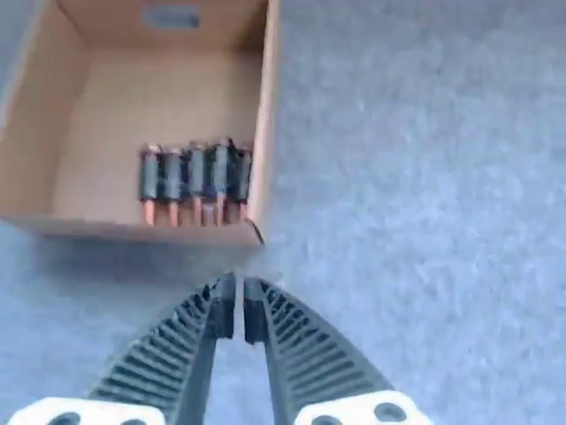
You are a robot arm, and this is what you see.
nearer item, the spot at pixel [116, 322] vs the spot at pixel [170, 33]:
The spot at pixel [116, 322].
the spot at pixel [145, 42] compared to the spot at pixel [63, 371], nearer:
The spot at pixel [63, 371].
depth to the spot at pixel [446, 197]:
301 mm.
